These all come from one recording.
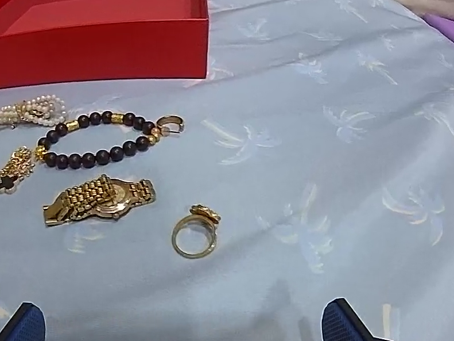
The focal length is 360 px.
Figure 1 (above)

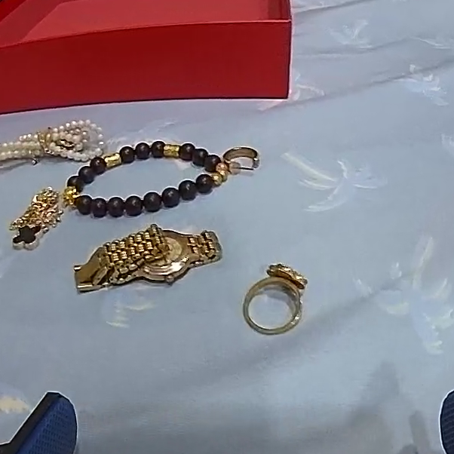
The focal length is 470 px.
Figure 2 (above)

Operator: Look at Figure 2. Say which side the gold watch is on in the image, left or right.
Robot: left
